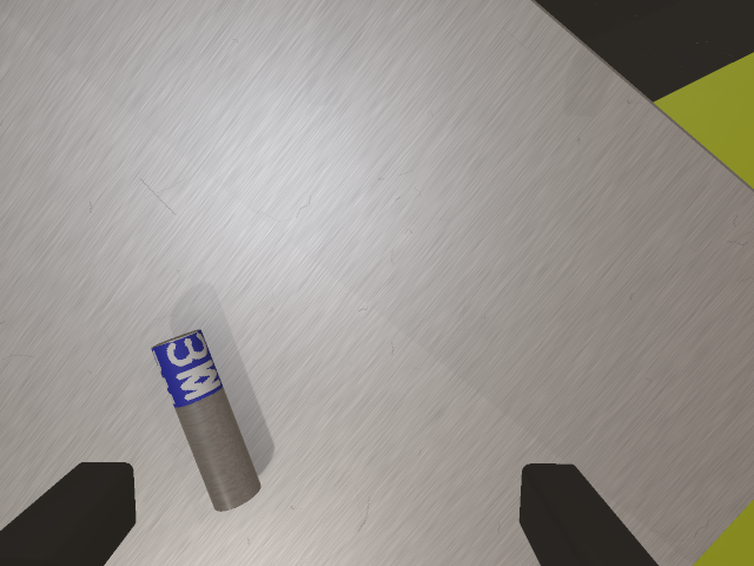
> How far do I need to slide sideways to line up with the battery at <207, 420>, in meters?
Left: 0.049 meters.
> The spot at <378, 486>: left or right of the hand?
Right.
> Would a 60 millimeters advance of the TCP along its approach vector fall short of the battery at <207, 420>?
Yes.
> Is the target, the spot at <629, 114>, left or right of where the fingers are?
Right.
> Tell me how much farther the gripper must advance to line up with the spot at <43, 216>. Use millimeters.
98 millimeters.
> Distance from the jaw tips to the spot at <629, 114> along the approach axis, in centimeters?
9.4 centimeters.
